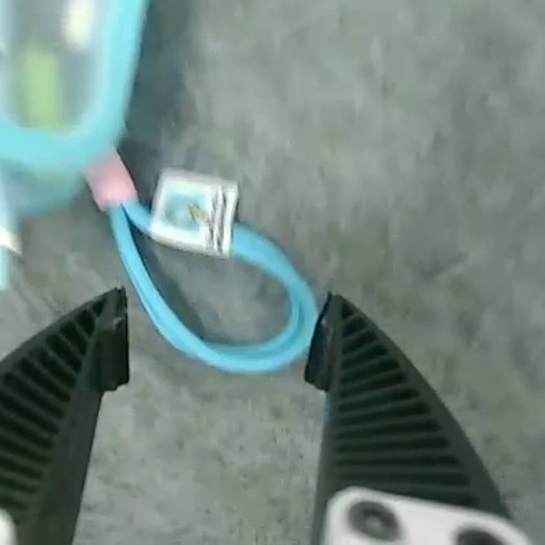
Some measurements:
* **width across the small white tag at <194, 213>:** 3.1 cm.
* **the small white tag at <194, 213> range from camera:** 23.1 cm.
